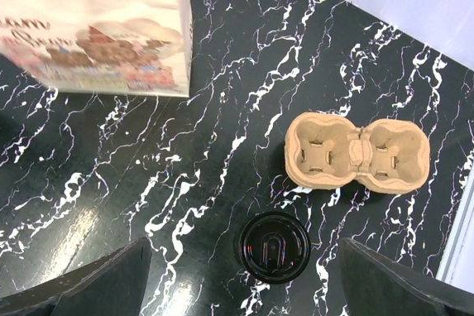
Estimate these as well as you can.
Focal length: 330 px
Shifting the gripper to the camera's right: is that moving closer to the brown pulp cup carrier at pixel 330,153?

Yes

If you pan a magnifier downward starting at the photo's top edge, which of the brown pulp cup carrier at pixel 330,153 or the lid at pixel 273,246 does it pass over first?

The brown pulp cup carrier

